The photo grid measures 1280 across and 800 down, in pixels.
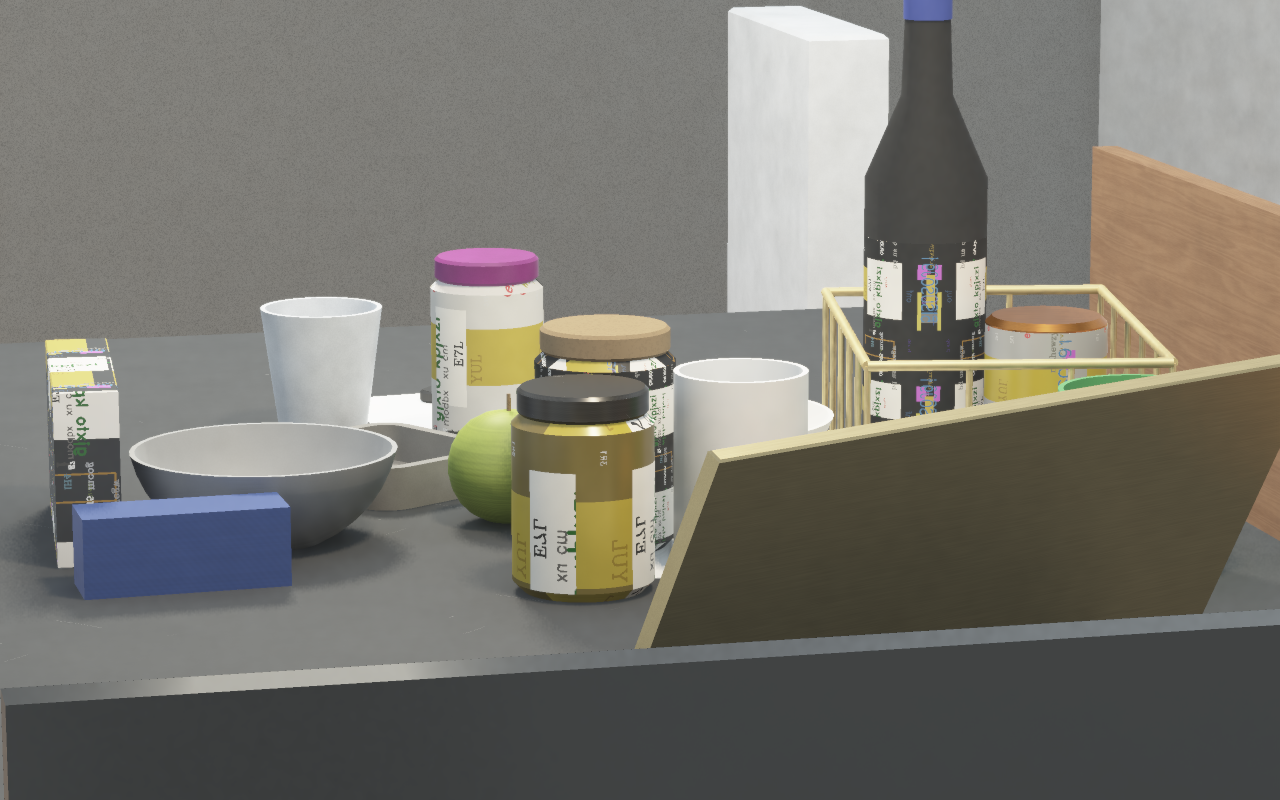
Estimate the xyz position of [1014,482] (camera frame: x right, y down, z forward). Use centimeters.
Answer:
(16.0, 3.5, 168.4)

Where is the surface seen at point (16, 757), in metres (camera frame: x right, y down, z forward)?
(-0.189, 0.108, 1.200)

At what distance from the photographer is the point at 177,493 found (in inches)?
88.03

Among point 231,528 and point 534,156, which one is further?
point 534,156

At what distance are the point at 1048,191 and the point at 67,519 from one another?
4216 millimetres

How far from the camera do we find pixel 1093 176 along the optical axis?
122.55 inches

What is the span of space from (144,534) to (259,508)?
65 mm

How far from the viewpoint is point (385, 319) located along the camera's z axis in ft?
18.935

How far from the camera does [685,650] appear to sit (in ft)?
4.127

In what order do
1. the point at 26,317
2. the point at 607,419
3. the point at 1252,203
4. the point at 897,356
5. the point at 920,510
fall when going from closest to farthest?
the point at 920,510
the point at 607,419
the point at 897,356
the point at 1252,203
the point at 26,317

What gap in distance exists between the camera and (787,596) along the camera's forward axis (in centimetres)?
163.7

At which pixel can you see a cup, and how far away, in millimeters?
(322,358), 2539 millimeters

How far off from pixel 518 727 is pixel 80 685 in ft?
0.447

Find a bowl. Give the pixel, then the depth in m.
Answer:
[272, 455], 2.361 m

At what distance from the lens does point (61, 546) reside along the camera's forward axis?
2.226m

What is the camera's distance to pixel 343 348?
2540mm

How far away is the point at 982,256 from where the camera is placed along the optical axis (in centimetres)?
243.4

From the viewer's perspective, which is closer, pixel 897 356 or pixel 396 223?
pixel 897 356

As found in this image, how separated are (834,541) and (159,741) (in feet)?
1.584
